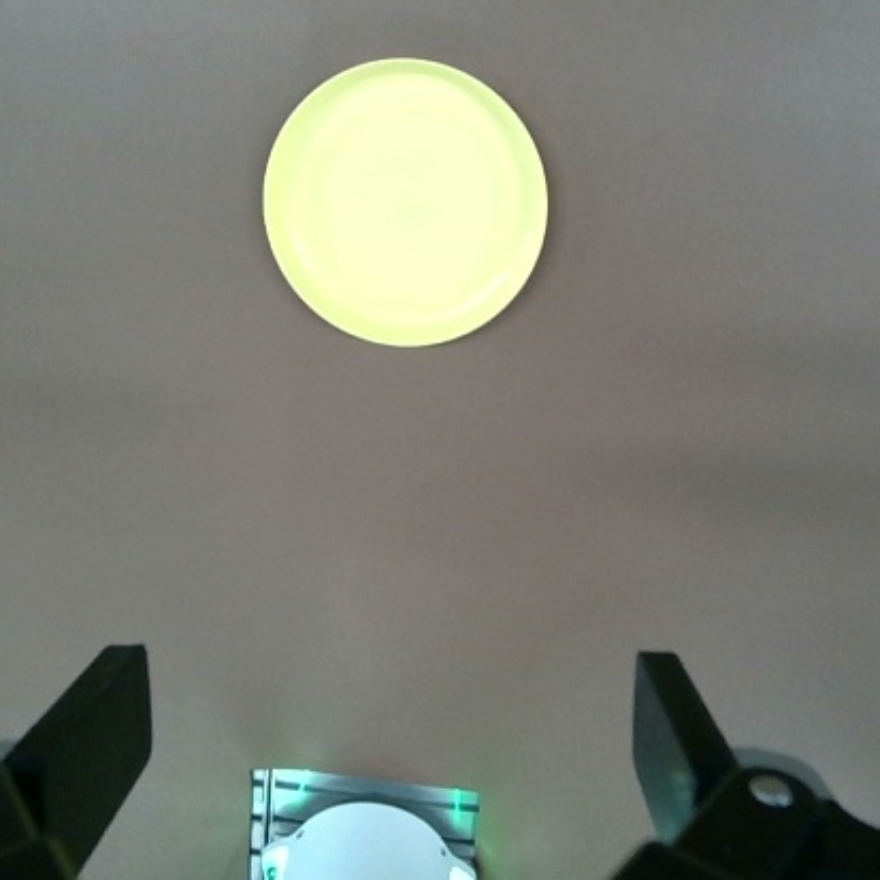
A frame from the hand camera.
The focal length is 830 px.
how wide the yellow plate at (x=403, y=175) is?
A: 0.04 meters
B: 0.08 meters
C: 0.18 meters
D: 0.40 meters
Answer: C: 0.18 meters
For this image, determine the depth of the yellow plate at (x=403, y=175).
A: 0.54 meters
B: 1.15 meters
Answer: A: 0.54 meters
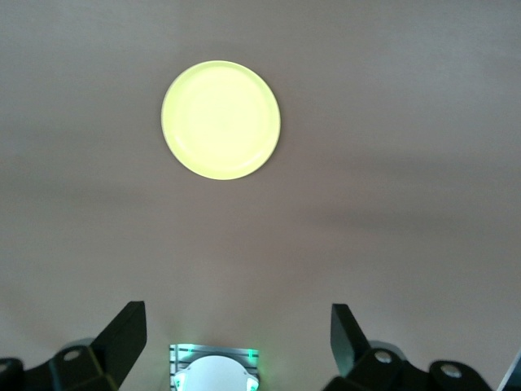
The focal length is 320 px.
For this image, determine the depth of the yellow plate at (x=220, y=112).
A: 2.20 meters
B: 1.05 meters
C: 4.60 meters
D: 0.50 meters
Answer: D: 0.50 meters
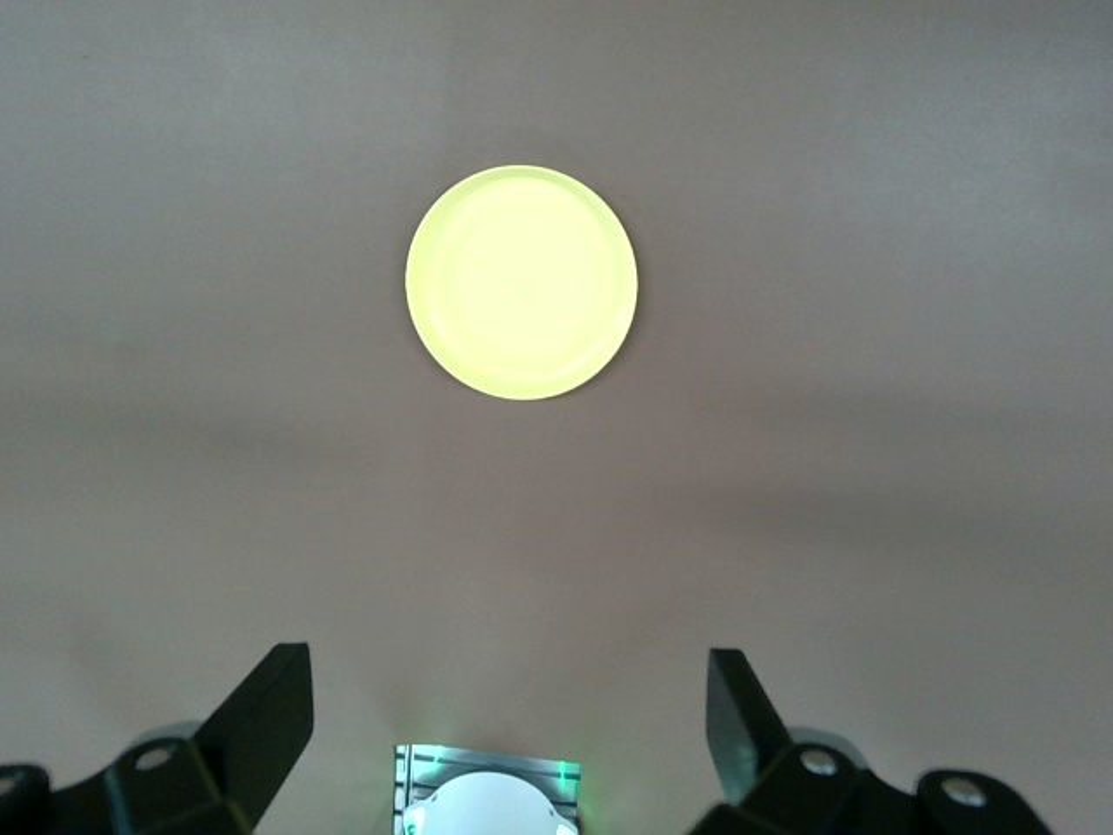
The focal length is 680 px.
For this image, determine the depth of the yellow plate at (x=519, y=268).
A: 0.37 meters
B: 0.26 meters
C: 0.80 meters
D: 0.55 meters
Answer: D: 0.55 meters
